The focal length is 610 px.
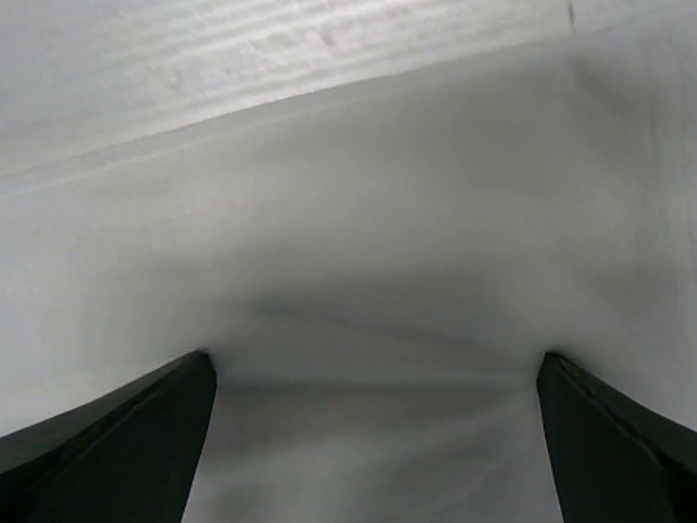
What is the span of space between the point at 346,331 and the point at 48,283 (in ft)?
0.236

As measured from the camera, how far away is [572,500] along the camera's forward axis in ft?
0.384

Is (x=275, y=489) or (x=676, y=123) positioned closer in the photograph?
(x=676, y=123)

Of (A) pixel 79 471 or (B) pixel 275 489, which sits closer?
(A) pixel 79 471

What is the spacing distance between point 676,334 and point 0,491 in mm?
136

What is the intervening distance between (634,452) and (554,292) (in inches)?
2.23

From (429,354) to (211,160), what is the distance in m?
0.067

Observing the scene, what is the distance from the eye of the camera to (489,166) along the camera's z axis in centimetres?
13.3

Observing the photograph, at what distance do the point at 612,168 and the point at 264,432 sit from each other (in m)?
0.105

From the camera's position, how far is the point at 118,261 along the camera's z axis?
0.147 m

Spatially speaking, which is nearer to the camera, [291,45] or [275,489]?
[291,45]

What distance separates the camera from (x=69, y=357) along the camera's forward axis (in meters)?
0.155

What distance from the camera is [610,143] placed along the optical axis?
0.129 m

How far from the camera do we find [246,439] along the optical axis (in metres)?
0.157

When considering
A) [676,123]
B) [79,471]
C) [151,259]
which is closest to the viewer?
[79,471]

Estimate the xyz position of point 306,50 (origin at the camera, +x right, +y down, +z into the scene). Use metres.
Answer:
(-0.008, -0.044, 0.131)

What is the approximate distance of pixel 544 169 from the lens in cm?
13.2

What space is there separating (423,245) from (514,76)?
1.62 inches

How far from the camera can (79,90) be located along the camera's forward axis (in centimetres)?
13.8

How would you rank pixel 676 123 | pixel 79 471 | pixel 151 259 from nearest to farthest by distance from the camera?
pixel 79 471 → pixel 676 123 → pixel 151 259

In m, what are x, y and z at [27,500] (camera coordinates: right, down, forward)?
(-0.041, 0.030, 0.078)

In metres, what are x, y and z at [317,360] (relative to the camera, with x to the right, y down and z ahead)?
(-0.007, 0.024, 0.149)

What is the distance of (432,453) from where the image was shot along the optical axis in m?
0.152
